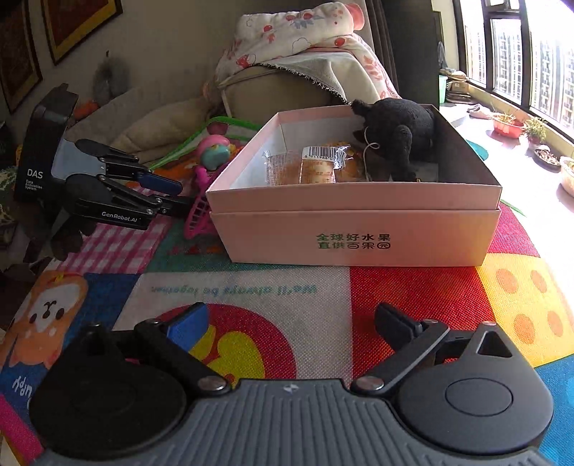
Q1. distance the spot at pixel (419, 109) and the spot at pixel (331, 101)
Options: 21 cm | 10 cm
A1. 21 cm

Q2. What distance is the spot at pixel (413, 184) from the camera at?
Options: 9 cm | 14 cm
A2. 14 cm

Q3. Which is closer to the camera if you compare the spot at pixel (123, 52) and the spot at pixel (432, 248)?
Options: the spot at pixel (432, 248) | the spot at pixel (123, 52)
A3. the spot at pixel (432, 248)

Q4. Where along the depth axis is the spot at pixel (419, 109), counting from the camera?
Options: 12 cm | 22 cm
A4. 22 cm

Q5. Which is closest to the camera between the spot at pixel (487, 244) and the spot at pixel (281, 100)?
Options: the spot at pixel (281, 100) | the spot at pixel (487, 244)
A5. the spot at pixel (487, 244)

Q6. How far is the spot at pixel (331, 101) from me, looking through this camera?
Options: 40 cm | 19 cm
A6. 40 cm

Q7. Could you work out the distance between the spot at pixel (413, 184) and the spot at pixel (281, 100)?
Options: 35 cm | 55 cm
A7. 35 cm

